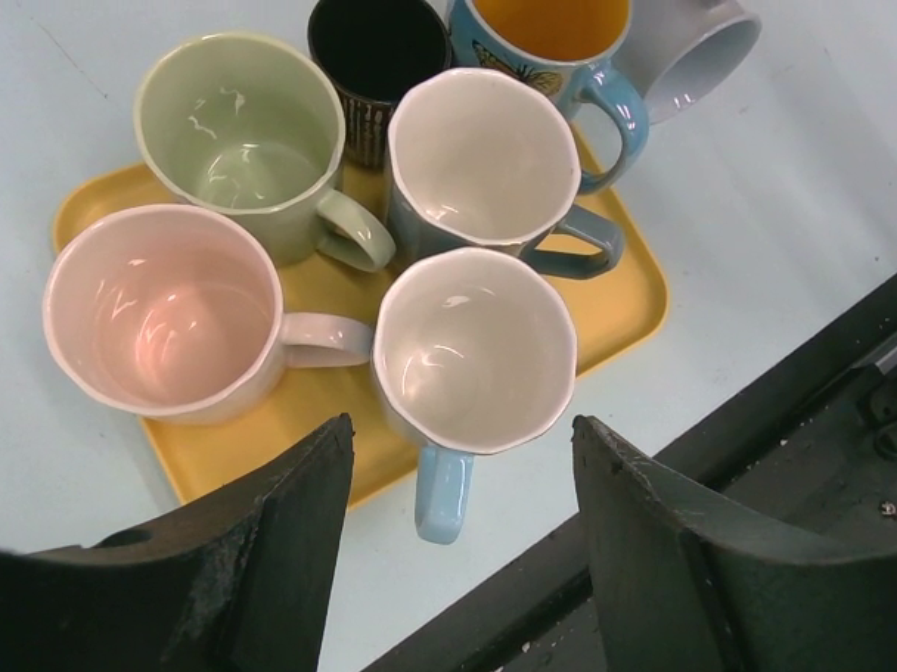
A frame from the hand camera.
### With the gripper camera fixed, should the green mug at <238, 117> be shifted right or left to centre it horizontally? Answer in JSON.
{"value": "right"}

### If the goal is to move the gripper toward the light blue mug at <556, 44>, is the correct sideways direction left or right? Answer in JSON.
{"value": "right"}

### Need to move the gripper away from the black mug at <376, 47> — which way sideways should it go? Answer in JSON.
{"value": "right"}

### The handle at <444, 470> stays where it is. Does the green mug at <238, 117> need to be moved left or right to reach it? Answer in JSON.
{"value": "right"}

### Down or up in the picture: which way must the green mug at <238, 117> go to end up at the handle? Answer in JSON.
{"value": "down"}

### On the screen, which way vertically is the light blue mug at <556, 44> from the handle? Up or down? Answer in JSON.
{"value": "up"}

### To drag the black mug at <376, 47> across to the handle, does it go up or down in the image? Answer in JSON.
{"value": "down"}

